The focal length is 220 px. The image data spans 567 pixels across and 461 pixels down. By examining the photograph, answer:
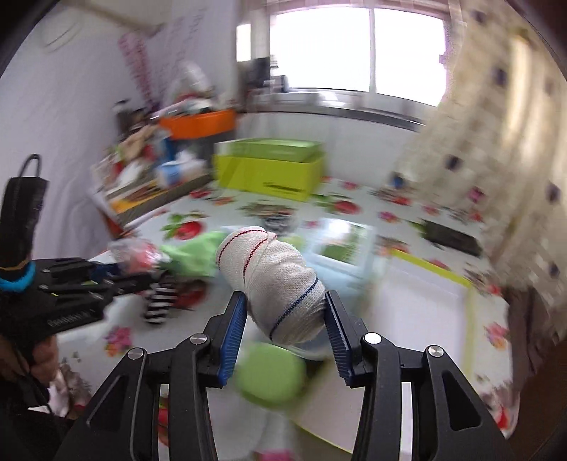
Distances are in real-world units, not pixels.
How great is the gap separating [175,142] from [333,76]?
1.934ft

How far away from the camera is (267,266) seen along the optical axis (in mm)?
120

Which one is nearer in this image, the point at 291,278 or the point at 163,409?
the point at 291,278

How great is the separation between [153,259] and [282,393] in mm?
160

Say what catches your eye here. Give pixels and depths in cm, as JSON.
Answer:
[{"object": "striped sock", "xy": [159, 305], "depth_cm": 24.6}]

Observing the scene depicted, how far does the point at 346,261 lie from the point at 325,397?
0.155 m

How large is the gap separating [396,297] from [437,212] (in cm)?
37.6

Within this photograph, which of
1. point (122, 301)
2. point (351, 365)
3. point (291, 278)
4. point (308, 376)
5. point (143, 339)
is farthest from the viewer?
point (122, 301)

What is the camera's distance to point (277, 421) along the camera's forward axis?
0.156m

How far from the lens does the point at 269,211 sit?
1.542 feet

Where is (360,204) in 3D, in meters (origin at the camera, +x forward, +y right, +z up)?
(0.508, 0.189, 0.090)

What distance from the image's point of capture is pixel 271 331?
11.2 cm

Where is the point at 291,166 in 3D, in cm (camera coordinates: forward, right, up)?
(46.9, 1.8, 16.6)

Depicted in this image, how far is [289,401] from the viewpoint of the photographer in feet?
0.438

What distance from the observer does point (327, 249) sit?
26.4 centimetres

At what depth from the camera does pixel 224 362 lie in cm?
6.9

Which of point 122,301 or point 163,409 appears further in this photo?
point 122,301

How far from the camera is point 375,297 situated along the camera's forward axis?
0.901 feet
